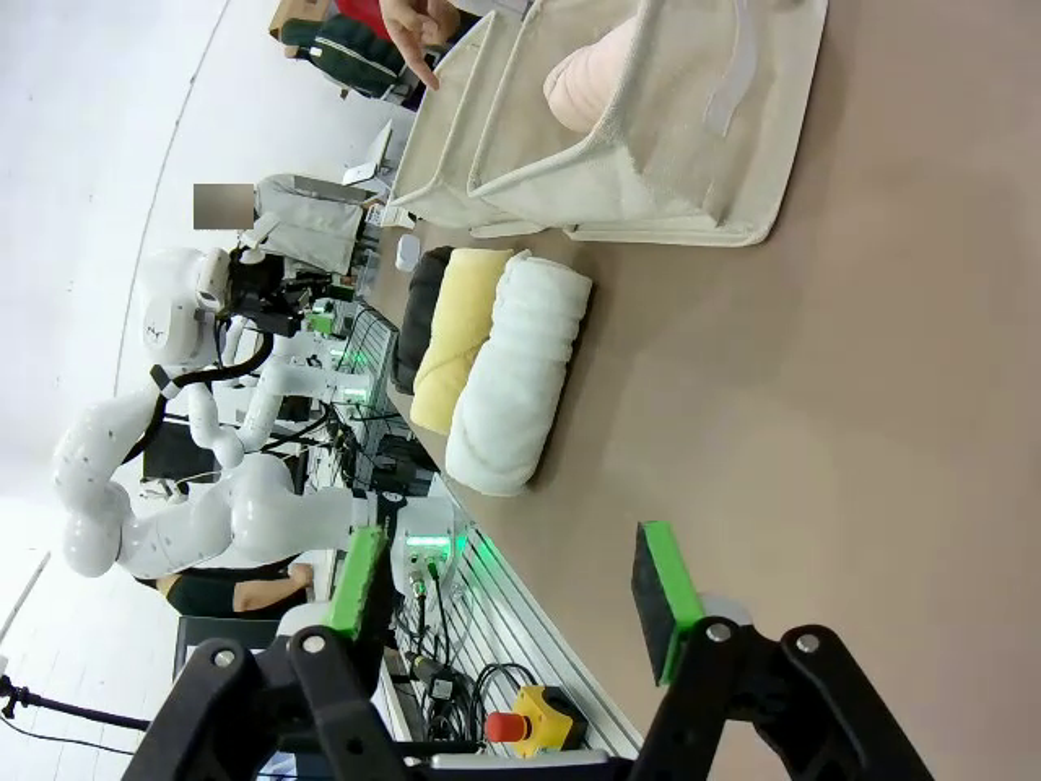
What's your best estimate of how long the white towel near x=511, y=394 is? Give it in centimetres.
About 20.5 cm.
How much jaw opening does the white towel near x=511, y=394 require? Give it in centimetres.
About 7.7 cm.
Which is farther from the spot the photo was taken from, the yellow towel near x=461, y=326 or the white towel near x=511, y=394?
The yellow towel.
